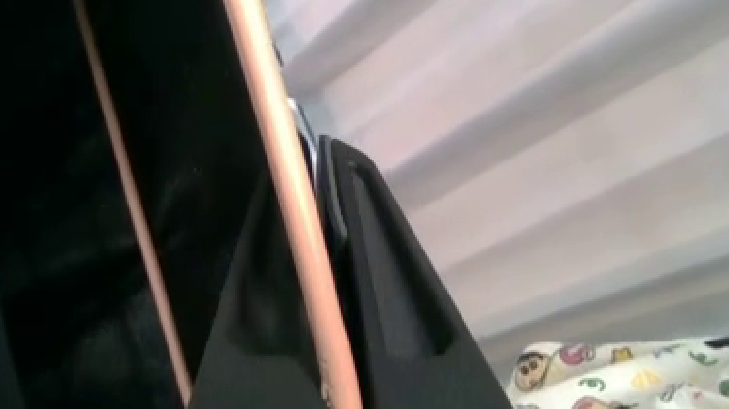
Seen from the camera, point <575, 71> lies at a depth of 120.5 centimetres.
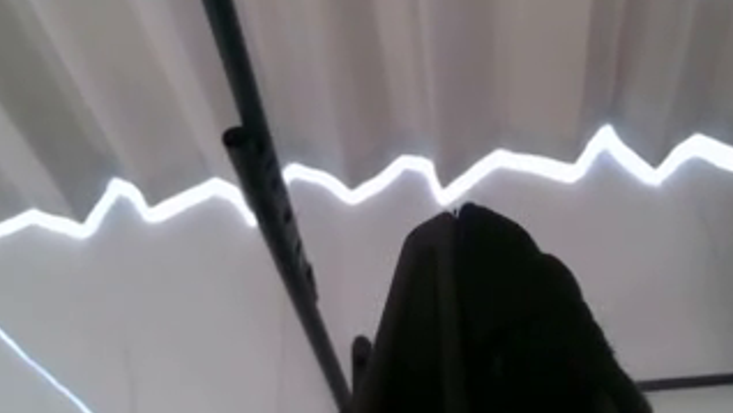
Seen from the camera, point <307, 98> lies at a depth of 149.9 centimetres.
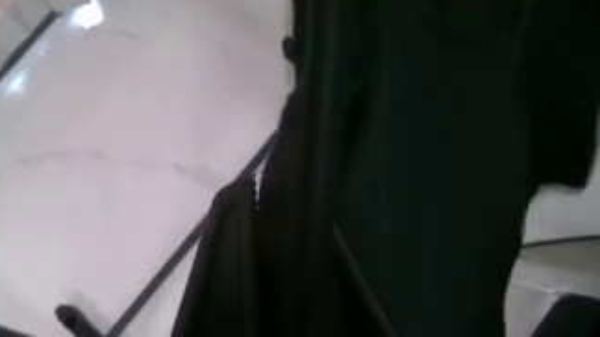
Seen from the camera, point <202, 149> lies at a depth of 126.2 centimetres.
